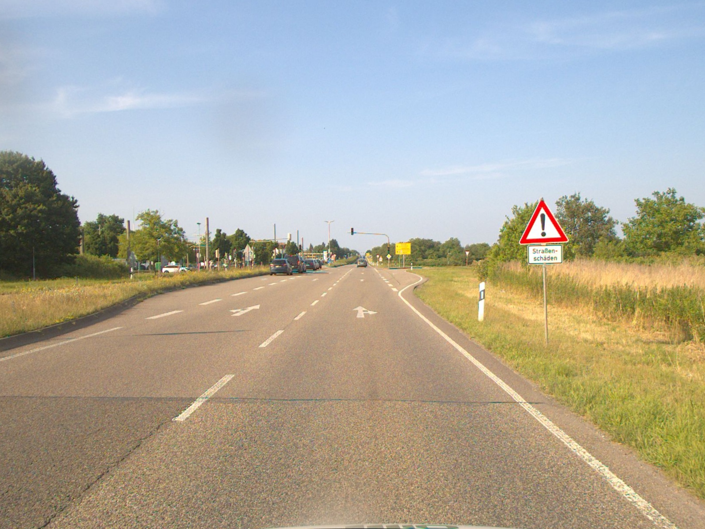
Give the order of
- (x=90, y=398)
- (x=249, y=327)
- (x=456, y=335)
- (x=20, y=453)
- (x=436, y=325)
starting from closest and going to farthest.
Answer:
(x=20, y=453) → (x=90, y=398) → (x=456, y=335) → (x=249, y=327) → (x=436, y=325)

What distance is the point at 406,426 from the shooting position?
255 inches

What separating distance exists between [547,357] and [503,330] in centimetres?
413

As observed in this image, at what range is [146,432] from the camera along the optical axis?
6.12m

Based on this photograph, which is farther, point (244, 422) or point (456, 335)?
point (456, 335)

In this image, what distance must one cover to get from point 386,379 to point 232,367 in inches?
88.8

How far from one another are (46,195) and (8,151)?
4567mm

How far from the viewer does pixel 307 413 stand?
7036 mm

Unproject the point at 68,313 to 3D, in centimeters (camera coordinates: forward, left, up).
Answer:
(1613, 641, -105)

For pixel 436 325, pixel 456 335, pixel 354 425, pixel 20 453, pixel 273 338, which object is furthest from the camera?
pixel 436 325

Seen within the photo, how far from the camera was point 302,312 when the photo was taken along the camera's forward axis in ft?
66.8

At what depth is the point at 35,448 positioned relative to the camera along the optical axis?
5.61 metres

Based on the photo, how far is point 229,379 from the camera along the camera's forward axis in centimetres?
901

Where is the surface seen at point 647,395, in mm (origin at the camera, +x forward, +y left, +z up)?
(7272, -3034, -1282)

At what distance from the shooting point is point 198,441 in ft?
19.3

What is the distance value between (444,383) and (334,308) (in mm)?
13844

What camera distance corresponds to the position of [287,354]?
11.4 meters

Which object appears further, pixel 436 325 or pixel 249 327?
pixel 436 325

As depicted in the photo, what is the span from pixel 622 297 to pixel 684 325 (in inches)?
152

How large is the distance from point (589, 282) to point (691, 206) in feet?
177

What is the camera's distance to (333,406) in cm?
729

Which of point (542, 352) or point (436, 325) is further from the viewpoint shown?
point (436, 325)

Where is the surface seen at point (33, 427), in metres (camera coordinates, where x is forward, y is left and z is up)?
(6.36, 2.82, -1.37)
